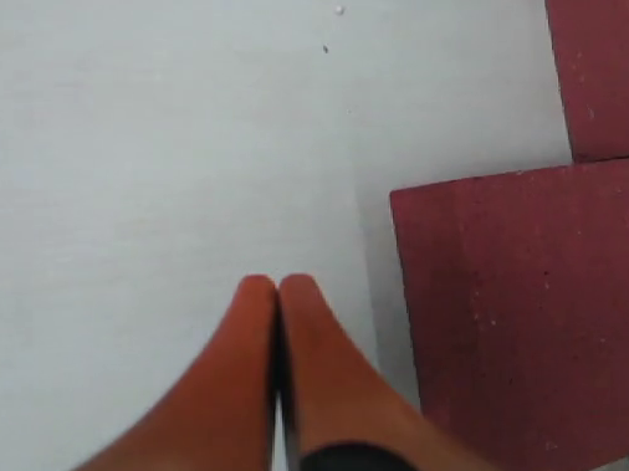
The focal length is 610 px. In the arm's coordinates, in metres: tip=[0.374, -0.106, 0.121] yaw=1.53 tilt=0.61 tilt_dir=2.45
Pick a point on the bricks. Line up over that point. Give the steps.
Bricks: pixel (533, 315)
Going straight down, the gripper lands at: (143, 276)
Gap right in the picture ≈ 0.141 m
Gap up in the picture ≈ -0.014 m
Picture right, in the arm's axes = (cos(yaw), sin(yaw)) = (cos(1.53), sin(1.53)) = (0.041, 0.999)
Picture up, in the arm's axes = (-sin(yaw), cos(yaw)) = (-0.999, 0.041)
Move = gap right × picture right + gap up × picture up = 0.141 × (0.041, 0.999) + (-0.014) × (-0.999, 0.041) = (0.020, 0.140) m
Goal = tip + move = (0.374, -0.106) + (0.020, 0.140) = (0.394, 0.034) m
Distance to move = √(0.020² + 0.140²) = 0.141 m
Lined up already (within 0.02 m)? 0.141 ≥ 0.02, so no
